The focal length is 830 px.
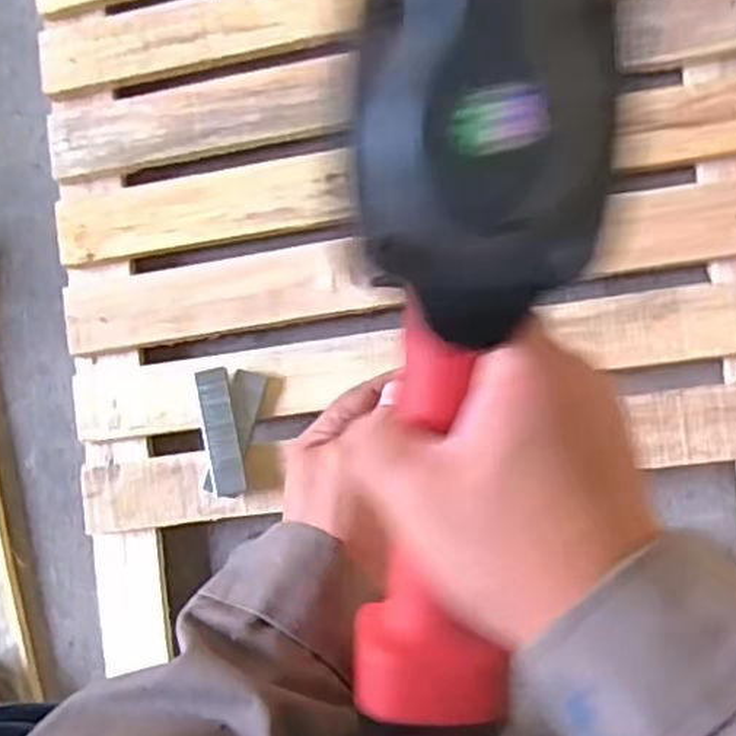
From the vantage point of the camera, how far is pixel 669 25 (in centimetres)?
72.7

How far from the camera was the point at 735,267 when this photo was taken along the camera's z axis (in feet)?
2.281

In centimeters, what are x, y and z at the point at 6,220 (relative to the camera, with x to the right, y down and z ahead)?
(-35.5, -13.9, 82.8)

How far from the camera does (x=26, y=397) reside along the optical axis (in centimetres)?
78.8

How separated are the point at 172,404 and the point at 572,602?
54.6cm

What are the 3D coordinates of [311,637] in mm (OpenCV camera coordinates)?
(-25, 121, 355)

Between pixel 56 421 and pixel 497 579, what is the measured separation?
0.622m

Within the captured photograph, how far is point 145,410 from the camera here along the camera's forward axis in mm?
730

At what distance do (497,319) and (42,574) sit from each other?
2.152ft

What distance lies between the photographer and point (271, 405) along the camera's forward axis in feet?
2.334

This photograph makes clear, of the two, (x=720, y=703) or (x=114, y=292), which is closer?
(x=720, y=703)

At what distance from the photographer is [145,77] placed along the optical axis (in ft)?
2.603

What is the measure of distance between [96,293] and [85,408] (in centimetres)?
10.3

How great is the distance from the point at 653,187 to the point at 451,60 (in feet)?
1.807

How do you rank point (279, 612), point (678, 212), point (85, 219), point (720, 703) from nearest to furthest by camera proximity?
point (720, 703)
point (279, 612)
point (678, 212)
point (85, 219)

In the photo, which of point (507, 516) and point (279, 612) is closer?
point (507, 516)

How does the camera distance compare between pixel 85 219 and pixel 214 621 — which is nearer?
pixel 214 621

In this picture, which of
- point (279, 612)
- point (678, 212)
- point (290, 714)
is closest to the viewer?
point (290, 714)

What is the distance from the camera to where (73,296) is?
75.5 centimetres

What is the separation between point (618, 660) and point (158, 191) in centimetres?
66.4

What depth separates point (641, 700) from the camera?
22.2 centimetres

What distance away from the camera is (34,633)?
2.439 ft

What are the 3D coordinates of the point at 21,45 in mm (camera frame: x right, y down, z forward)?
(-346, -312, 865)
